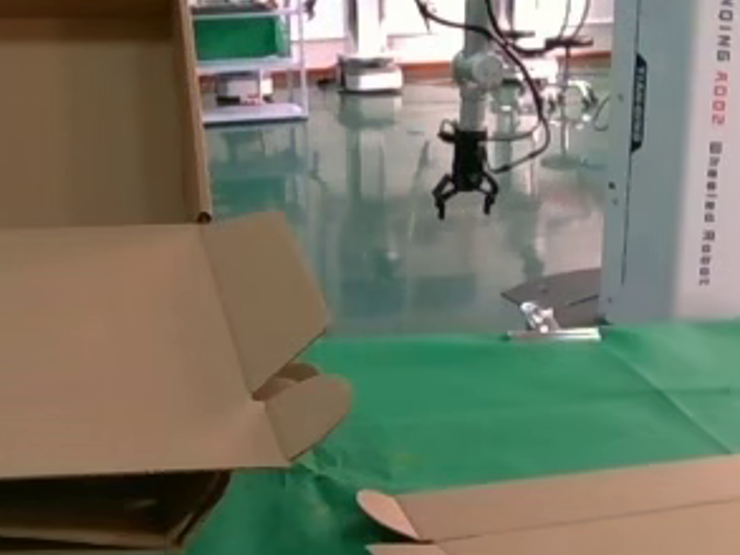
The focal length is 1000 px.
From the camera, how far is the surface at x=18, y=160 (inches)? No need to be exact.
Approx. 25 inches.

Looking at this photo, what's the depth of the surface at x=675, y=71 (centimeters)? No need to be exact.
Approx. 212 centimeters.

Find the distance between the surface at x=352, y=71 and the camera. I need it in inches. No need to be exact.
Approx. 236 inches.

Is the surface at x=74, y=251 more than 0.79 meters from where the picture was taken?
No.

